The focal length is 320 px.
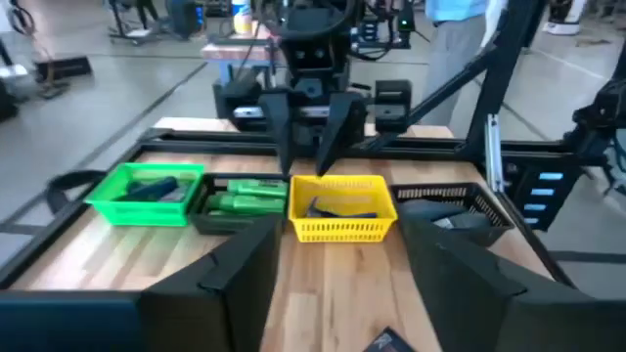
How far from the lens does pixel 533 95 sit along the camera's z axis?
3219mm

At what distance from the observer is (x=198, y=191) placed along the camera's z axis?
51.5 cm

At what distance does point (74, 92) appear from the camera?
3418mm

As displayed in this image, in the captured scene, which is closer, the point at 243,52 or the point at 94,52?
the point at 243,52

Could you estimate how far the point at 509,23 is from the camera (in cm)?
53.0

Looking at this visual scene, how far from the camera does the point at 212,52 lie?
160.9 cm

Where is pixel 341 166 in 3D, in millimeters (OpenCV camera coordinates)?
(56, -25, 664)

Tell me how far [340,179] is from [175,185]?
277 millimetres

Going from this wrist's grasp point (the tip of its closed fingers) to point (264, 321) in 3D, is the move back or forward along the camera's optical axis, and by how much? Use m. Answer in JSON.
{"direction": "back", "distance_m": 0.021}

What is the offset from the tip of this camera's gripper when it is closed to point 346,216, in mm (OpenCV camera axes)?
(41, 42, 401)

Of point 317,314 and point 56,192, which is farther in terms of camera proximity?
point 56,192

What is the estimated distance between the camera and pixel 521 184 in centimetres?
69.9

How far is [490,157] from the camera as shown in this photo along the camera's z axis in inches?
24.45

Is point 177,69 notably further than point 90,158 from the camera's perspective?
Yes

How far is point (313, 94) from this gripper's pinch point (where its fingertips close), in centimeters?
22.7

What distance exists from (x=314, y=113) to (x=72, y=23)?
654.0 cm

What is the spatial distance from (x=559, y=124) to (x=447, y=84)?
2.754m

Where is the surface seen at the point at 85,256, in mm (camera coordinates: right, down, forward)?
(-332, 113, 453)

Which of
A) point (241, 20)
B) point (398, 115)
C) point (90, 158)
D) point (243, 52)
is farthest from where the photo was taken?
point (90, 158)

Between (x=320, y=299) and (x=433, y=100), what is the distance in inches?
17.18

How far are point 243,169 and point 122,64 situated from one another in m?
4.705

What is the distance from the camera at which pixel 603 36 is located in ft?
15.792

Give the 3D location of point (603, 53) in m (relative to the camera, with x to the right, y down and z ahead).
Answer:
(4.279, -1.866, 4.668)

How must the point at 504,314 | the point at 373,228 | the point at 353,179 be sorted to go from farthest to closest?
1. the point at 353,179
2. the point at 373,228
3. the point at 504,314

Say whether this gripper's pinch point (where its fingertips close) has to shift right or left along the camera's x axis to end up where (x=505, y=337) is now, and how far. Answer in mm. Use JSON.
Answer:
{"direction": "right", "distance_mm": 26}

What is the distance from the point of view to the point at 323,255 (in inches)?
18.30

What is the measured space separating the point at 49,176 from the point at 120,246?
7.304 feet
